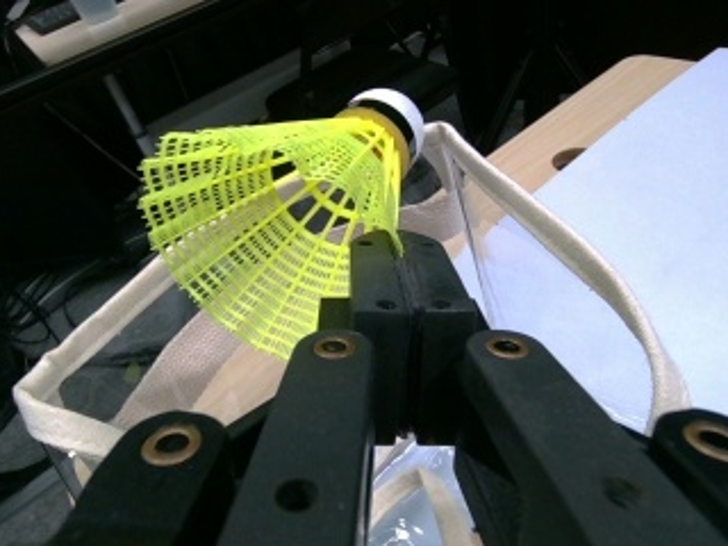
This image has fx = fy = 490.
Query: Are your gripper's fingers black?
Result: Yes, they are black.
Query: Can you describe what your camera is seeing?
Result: Your black gripper is holding a bright yellow shuttlecock above a clear bag with off-white fabric edging, with a wooden table and a pale sheet on the right and a dark, cluttered area behind.
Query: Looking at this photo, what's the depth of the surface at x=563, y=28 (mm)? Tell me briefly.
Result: I'd say 1438 mm.
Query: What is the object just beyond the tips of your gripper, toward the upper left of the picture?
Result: A yellow shuttlecock
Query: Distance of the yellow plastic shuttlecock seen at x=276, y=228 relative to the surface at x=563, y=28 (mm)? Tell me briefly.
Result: Roughly 1577 mm in a straight line.
